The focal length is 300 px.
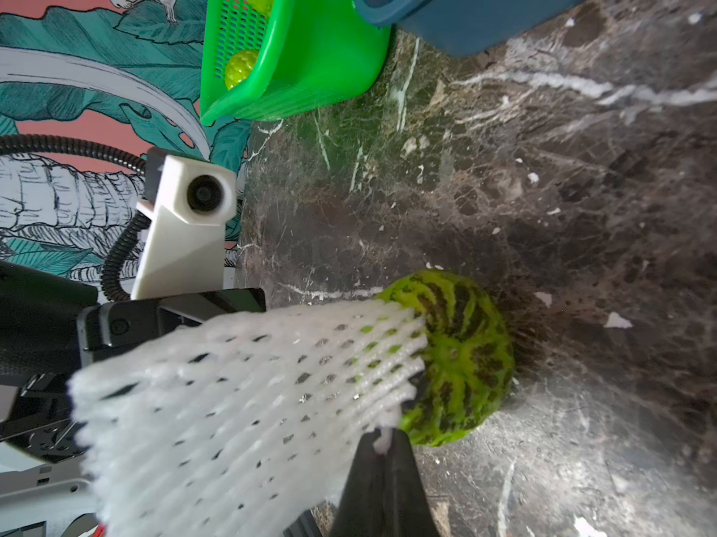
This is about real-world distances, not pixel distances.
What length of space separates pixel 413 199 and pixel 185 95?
585 millimetres

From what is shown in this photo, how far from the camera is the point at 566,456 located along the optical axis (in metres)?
0.120

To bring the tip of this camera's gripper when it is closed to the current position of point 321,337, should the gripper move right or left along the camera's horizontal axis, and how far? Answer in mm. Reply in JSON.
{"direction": "left", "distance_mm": 19}

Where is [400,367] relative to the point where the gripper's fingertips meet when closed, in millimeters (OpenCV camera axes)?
(7, -22, 5)

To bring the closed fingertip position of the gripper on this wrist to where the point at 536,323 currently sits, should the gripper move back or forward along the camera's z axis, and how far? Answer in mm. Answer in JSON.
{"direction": "forward", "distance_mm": 41}

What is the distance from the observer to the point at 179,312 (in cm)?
16.1

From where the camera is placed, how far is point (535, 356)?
134 millimetres

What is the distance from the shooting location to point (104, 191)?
56.2 centimetres

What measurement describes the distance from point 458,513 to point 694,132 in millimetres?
192

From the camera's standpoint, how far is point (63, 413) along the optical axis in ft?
0.764

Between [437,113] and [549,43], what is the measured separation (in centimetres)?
7.0

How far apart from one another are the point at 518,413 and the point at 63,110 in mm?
724

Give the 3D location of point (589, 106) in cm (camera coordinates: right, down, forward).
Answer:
(10.0, -6.5, 12.4)

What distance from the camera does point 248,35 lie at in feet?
1.491

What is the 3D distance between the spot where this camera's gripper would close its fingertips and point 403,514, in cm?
3.5

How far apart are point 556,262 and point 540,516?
4.18 inches

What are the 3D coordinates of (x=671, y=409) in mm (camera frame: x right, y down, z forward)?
(108, 45, 95)

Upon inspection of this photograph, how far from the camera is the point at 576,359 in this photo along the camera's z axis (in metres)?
0.120

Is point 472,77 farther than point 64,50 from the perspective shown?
No

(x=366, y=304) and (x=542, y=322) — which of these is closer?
(x=366, y=304)

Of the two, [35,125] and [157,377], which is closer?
[157,377]

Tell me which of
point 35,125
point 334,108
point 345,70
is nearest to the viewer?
point 345,70

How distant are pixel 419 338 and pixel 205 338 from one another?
66 mm

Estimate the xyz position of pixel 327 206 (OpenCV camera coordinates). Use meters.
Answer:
(-0.031, -0.060, 0.321)

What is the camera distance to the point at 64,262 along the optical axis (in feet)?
1.819

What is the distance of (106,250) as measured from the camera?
22.87 inches

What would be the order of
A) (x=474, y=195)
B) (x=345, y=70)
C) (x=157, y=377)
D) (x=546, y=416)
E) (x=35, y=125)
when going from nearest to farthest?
(x=157, y=377) < (x=546, y=416) < (x=474, y=195) < (x=345, y=70) < (x=35, y=125)
